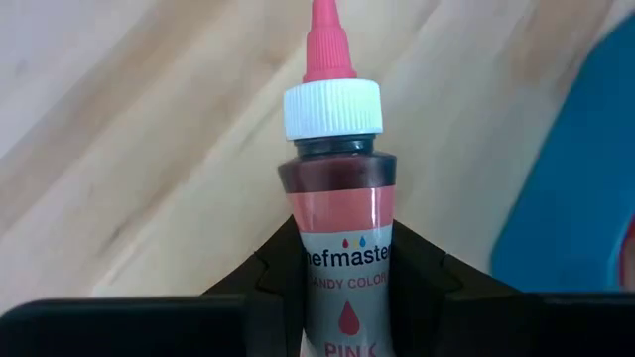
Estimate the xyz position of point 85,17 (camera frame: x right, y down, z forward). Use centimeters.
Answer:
(-11.8, -8.1, 16.3)

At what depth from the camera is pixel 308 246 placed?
0.266 feet

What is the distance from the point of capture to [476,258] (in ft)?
0.494

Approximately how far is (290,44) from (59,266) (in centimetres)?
14.7

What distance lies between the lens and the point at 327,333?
0.261 ft

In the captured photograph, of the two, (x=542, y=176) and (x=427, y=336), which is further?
(x=542, y=176)

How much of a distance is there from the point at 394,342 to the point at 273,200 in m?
0.083

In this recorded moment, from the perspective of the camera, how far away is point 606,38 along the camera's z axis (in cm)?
17.5

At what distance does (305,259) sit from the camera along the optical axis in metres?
0.081

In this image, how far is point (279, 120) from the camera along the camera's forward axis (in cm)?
15.9

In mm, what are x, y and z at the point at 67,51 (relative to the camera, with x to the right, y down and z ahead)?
(-123, -62, 158)

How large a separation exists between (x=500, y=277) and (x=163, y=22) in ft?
0.668

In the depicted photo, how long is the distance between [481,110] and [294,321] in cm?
15.1

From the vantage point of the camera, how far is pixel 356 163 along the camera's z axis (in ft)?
0.251

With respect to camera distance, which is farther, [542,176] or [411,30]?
[411,30]

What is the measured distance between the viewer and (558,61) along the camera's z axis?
183 millimetres

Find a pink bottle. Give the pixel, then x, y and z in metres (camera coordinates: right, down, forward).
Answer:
(337, 199), at (0.005, 0.006, 0.076)

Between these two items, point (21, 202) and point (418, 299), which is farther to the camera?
point (21, 202)
